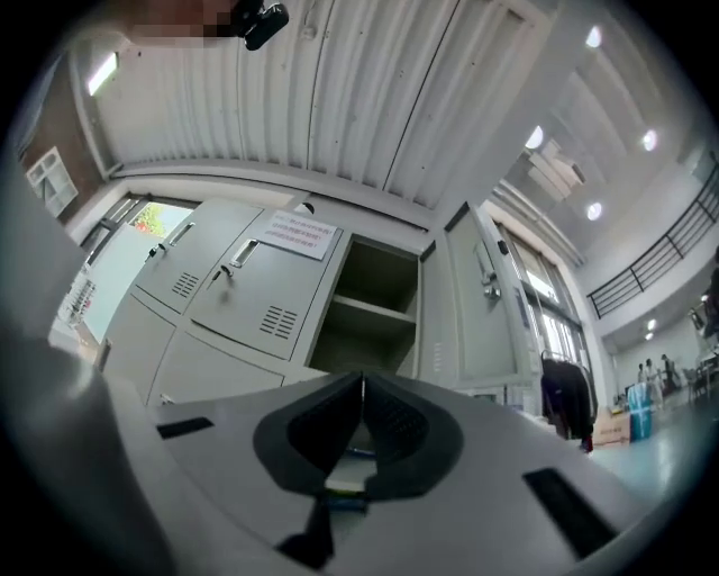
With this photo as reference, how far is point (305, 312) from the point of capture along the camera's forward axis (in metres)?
0.371

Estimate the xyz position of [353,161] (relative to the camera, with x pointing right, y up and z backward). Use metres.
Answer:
(-0.083, 1.072, -1.242)

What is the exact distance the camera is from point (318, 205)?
1300mm

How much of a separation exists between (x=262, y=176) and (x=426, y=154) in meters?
1.410

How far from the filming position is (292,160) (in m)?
1.284

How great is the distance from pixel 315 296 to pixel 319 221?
0.919 ft

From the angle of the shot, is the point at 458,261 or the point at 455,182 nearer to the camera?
the point at 458,261

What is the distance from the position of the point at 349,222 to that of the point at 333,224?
78.4 centimetres

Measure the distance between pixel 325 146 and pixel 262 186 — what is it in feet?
2.148

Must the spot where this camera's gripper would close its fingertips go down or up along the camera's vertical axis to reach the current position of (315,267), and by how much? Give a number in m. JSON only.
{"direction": "up", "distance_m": 0.108}

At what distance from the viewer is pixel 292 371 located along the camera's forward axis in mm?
302

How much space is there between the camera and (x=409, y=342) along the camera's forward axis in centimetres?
52.4

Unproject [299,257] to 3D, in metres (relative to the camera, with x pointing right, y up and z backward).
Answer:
(-0.173, 0.084, -0.441)

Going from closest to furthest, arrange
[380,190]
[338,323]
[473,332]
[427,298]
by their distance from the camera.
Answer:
[473,332], [427,298], [338,323], [380,190]

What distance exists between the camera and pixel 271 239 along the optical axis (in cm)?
44.3

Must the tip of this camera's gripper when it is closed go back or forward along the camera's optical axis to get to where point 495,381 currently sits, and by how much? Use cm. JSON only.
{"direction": "forward", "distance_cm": 6.6}

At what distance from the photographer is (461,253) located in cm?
35.8

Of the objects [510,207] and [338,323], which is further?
[510,207]

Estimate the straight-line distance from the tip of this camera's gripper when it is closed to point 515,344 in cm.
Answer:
21.4

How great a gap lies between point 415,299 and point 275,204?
145.7 cm

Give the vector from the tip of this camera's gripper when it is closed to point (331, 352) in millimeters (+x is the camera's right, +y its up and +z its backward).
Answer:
(-117, -205, -541)

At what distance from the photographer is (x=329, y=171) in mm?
1342

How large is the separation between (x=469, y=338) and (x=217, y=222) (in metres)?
0.752

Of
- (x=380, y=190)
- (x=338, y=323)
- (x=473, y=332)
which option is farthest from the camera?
(x=380, y=190)

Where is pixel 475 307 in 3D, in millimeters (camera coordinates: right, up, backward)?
(201, -35, -270)

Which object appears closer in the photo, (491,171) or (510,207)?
(491,171)

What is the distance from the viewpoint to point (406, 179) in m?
1.291
